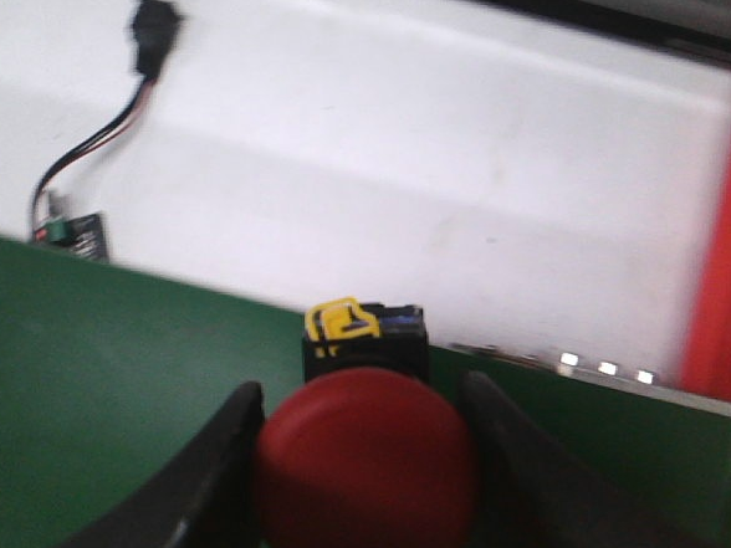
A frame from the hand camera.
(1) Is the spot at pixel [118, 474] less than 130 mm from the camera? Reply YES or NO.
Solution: NO.
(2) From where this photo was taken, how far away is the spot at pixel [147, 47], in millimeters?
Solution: Approx. 300 mm.
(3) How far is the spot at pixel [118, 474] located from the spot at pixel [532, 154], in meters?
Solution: Approx. 0.23 m.
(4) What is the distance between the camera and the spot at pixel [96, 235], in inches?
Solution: Approx. 12 in.
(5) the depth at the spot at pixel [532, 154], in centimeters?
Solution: Approx. 31 cm.
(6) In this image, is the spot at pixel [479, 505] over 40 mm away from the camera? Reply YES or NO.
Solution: YES.
